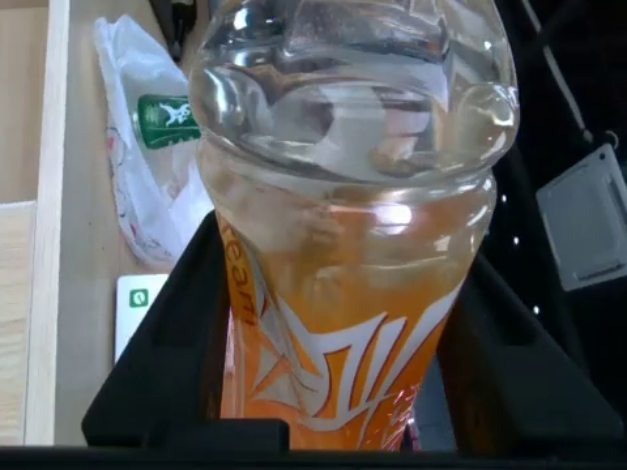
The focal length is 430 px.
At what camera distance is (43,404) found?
217 mm

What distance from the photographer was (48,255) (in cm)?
24.4

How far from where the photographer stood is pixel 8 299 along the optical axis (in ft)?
0.882

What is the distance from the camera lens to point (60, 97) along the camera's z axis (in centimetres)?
28.0

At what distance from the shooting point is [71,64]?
0.301m

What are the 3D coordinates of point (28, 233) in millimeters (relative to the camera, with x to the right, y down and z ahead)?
(-195, -1, 284)

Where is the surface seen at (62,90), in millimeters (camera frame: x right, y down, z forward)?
(-170, -98, 282)

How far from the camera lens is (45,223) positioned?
0.249 m

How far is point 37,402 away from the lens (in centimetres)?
21.7

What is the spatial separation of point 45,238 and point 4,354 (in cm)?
8.1

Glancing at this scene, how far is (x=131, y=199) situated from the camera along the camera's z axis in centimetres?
45.4

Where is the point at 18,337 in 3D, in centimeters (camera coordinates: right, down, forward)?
(-18.6, 6.5, 26.2)

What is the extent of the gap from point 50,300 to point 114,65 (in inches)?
10.05

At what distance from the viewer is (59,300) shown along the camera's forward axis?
24.2cm
